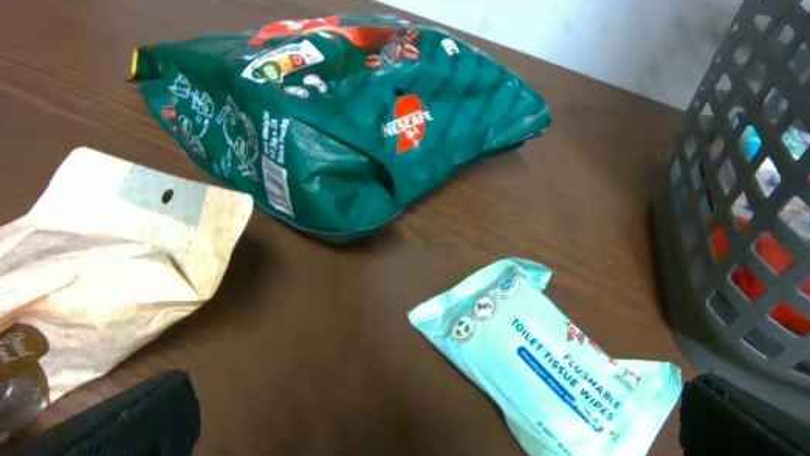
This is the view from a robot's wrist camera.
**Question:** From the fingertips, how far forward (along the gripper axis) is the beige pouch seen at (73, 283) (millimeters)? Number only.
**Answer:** 91

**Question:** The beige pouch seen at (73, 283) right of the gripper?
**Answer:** no

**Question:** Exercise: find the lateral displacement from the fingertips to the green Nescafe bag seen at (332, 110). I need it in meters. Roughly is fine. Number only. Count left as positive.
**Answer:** +0.06

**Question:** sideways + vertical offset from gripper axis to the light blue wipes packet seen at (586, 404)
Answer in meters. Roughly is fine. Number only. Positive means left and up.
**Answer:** -0.07, -0.10

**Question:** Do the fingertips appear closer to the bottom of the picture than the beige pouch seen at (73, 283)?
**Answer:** yes

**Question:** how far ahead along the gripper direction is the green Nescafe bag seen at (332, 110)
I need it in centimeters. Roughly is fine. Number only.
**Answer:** 20

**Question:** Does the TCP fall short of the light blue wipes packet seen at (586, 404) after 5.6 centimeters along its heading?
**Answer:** yes

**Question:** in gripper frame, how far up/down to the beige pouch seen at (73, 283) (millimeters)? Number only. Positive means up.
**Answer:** -34

